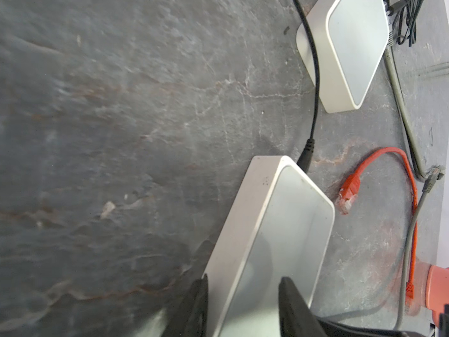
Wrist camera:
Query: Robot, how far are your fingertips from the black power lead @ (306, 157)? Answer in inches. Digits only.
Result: 3.6
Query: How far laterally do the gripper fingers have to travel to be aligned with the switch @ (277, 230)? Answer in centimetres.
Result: right 2.0
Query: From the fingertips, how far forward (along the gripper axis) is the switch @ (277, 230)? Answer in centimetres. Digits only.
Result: 2.0
